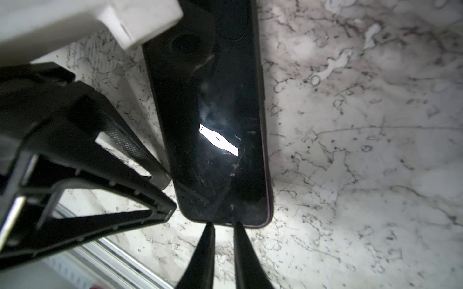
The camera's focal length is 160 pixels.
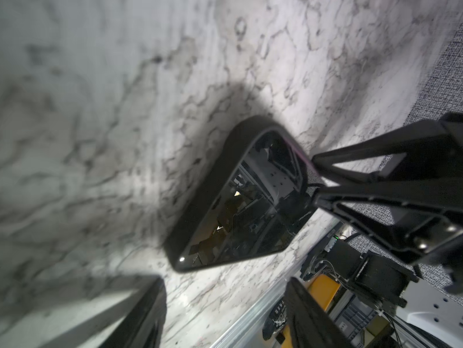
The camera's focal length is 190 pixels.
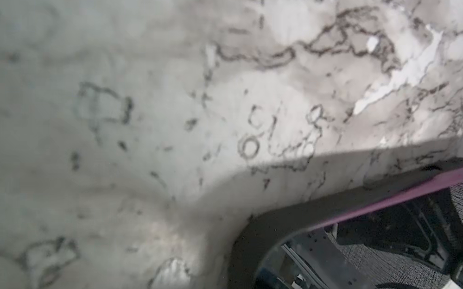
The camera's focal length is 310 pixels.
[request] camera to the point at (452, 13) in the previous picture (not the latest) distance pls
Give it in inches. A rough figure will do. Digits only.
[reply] 12
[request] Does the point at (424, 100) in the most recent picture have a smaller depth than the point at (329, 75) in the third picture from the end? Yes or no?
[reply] No
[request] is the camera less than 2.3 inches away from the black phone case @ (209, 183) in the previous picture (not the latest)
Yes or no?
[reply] No
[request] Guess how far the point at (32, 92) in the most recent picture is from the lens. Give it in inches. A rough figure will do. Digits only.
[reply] 2
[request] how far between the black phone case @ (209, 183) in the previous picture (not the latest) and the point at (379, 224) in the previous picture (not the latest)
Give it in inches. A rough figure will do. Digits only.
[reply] 5
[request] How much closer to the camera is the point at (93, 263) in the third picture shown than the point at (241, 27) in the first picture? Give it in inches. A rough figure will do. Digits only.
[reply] 1
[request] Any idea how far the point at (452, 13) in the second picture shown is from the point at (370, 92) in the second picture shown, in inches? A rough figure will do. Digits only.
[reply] 11
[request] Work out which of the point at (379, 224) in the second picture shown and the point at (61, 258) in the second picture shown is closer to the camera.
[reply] point at (61, 258) in the second picture shown
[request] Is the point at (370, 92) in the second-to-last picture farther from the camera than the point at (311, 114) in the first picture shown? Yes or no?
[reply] Yes
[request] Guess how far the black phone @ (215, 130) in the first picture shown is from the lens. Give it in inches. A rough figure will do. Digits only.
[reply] 4
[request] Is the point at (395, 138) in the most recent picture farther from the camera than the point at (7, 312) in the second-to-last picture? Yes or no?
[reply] Yes
